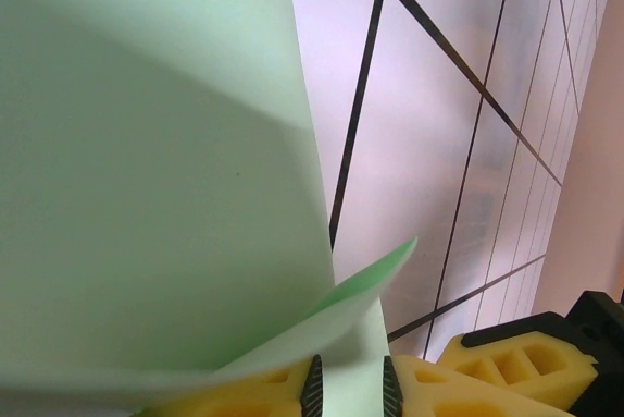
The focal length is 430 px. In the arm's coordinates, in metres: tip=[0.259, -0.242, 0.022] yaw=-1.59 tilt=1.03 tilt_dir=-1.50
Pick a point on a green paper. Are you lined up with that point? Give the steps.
Green paper: at (164, 171)
Spot straight below the gripper: (321, 360)
Offset right in the picture ≈ -0.027 m
Offset up in the picture ≈ 0.050 m
Picture right, in the arm's axes = (cos(yaw), sin(yaw)) = (cos(-1.59), sin(-1.59)) = (-0.019, -1.000)
Picture up, in the arm's axes = (-sin(yaw), cos(yaw)) = (1.000, -0.019)
Move = offset right · picture right + offset up · picture up = -0.027 · (-0.019, -1.000) + 0.050 · (1.000, -0.019) = (0.051, 0.026) m
New position = tip + move = (0.259, -0.242) + (0.051, 0.026) = (0.310, -0.216) m
Length of the move = √(0.051² + 0.026²) = 0.057 m
Lined up (within 0.02 m)? 0.057 ≥ 0.02, so no
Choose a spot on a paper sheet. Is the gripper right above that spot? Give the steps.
Paper sheet: at (142, 171)
Spot straight below the gripper: (321, 360)
Offset right in the picture ≈ -0.030 m
Offset up in the picture ≈ 0.051 m
Picture right, in the arm's axes = (cos(yaw), sin(yaw)) = (cos(-1.59), sin(-1.59)) = (-0.019, -1.000)
Picture up, in the arm's axes = (-sin(yaw), cos(yaw)) = (1.000, -0.019)
Move = offset right · picture right + offset up · picture up = -0.030 · (-0.019, -1.000) + 0.051 · (1.000, -0.019) = (0.052, 0.029) m
New position = tip + move = (0.259, -0.242) + (0.052, 0.029) = (0.311, -0.213) m
Length of the move = √(0.052² + 0.029²) = 0.060 m
Lined up (within 0.02 m)? 0.060 ≥ 0.02, so no
